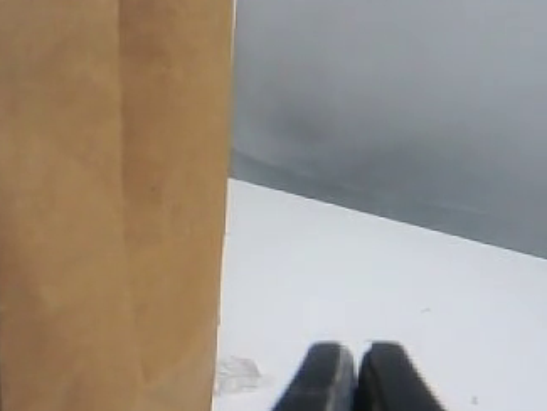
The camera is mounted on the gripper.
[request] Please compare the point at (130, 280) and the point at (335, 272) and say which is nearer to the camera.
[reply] The point at (130, 280)
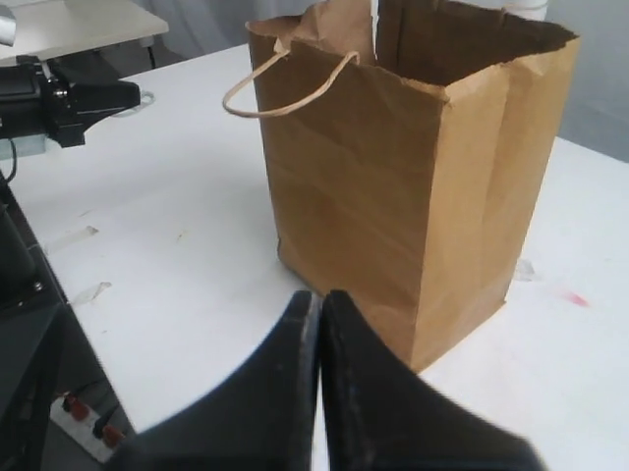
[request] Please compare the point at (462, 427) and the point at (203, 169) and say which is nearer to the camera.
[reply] The point at (462, 427)
